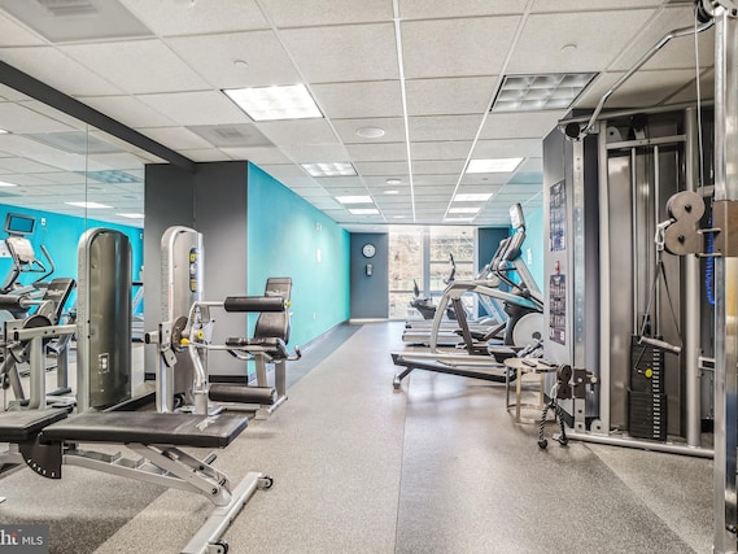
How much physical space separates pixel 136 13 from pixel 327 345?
18.3ft

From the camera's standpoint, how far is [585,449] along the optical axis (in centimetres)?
270

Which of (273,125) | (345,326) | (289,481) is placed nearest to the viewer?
(289,481)

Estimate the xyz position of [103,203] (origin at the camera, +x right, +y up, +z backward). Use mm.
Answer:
(-3545, 986, -5339)

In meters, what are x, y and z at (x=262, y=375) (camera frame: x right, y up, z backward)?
(-0.95, -0.88, -3.57)

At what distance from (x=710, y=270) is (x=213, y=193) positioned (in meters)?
4.38

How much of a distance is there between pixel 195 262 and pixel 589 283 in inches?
121

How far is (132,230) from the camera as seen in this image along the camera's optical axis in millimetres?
6605

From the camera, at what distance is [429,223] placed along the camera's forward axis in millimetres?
8969

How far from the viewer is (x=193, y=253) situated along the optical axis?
3210 mm

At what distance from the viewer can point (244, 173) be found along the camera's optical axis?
445cm

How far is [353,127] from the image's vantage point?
344cm

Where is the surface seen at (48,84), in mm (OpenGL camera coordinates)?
(-2166, 1298, -2711)

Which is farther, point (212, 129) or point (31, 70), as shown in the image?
point (212, 129)

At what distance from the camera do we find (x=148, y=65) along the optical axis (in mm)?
2450

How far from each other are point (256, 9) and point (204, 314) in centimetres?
213

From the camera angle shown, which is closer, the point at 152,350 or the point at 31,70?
the point at 31,70

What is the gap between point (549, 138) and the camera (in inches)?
138

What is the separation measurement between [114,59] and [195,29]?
0.66m

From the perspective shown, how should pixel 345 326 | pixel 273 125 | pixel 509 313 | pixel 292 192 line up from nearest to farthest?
pixel 273 125 < pixel 509 313 < pixel 292 192 < pixel 345 326

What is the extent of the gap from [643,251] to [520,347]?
2080mm

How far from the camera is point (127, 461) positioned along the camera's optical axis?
80.1 inches

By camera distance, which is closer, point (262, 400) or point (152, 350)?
point (262, 400)
